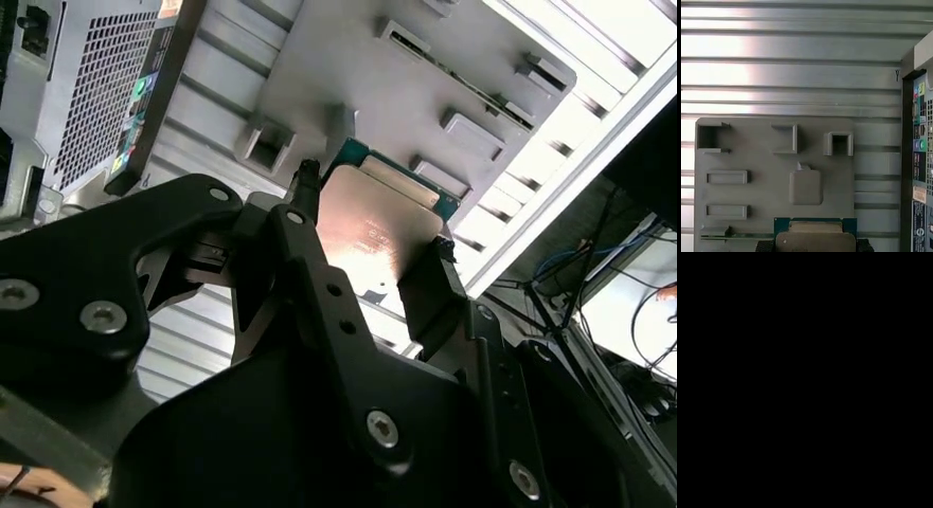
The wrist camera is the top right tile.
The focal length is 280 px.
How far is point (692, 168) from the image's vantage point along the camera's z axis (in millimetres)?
383

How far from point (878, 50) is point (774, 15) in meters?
0.154

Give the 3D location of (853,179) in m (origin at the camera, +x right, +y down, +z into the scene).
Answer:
(0.064, 0.073, 0.382)

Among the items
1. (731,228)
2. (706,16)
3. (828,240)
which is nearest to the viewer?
(828,240)

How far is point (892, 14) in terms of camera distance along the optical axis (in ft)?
1.336

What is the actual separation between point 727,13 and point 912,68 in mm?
262

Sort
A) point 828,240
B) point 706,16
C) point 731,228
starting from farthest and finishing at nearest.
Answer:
1. point 706,16
2. point 731,228
3. point 828,240

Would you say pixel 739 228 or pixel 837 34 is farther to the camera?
pixel 837 34

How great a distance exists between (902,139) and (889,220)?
11.3cm

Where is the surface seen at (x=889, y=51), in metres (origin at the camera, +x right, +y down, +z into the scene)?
(0.115, -0.104, 0.403)

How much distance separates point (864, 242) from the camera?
0.149 metres

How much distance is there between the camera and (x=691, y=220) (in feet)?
1.235

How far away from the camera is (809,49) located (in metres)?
0.401

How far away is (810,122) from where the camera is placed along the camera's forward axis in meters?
0.386

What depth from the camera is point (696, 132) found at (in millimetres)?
342

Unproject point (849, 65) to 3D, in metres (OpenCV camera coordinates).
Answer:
(0.060, -0.084, 0.400)

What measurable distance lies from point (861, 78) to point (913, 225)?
21.1 cm

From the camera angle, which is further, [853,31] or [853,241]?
[853,31]

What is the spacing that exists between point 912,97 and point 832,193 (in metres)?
0.165

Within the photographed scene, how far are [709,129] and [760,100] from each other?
0.079 meters

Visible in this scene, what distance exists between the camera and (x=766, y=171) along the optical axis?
378mm

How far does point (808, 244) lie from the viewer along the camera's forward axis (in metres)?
0.144

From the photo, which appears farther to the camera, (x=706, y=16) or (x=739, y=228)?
(x=706, y=16)
